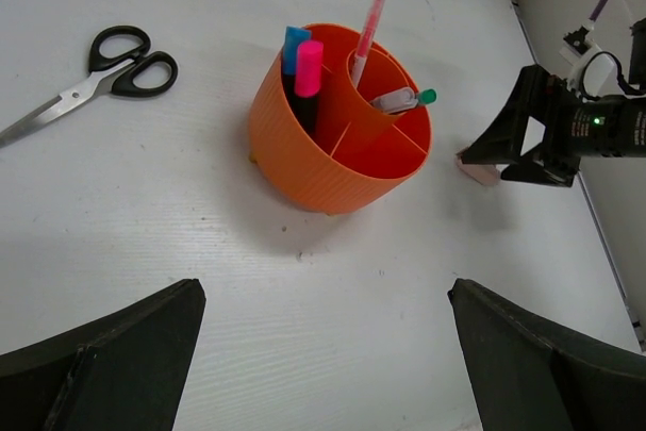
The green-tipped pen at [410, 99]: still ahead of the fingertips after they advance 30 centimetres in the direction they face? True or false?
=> false
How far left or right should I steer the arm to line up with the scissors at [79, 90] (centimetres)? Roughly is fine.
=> Estimate: 19 centimetres left.
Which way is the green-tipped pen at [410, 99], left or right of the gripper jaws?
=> My answer: right.
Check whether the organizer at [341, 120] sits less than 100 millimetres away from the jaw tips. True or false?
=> false
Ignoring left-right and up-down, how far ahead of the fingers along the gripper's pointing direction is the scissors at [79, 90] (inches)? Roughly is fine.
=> 8 inches in the pointing direction.
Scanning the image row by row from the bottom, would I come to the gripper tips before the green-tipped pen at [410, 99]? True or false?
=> True.
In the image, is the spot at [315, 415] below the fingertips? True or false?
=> True.
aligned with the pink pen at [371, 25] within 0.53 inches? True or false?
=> false
